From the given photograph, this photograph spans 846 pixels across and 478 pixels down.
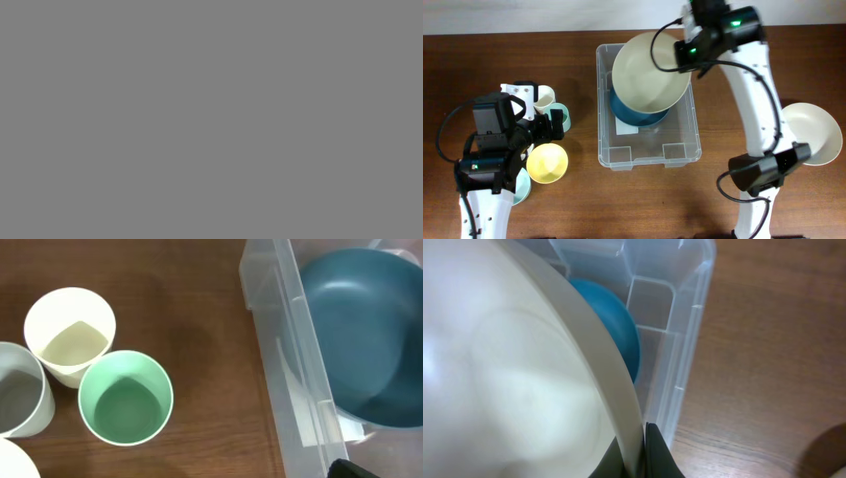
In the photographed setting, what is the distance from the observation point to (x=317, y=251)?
0.447 m

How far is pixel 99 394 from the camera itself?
0.319 m

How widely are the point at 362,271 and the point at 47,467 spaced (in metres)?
0.402

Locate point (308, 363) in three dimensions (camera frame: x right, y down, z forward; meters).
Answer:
(0.069, 0.003, 0.256)

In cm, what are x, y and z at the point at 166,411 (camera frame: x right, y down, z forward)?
(-3.7, 4.3, 27.6)

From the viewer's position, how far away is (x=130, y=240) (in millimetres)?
423

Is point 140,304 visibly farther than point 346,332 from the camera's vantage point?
No

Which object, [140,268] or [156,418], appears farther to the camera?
[140,268]

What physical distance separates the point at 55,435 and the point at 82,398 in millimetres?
88

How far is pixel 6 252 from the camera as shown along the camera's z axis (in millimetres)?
382

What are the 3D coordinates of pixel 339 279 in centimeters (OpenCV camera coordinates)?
(14.9, -9.2, 41.9)

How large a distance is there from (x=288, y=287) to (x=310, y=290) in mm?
146

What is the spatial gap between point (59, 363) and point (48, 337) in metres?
0.038

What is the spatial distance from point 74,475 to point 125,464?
0.164 feet

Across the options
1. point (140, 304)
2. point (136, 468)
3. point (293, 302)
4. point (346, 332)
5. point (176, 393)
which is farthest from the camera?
point (346, 332)

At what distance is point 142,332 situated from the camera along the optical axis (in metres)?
0.380

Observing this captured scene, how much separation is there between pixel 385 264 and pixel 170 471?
12.85 inches

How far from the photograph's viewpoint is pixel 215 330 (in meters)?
0.400

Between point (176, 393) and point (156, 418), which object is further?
point (176, 393)

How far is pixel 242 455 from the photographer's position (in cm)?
35.4

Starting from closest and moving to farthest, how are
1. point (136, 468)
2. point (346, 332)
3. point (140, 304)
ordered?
1. point (136, 468)
2. point (140, 304)
3. point (346, 332)

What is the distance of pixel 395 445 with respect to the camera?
0.390 m

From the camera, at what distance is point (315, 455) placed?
0.272m
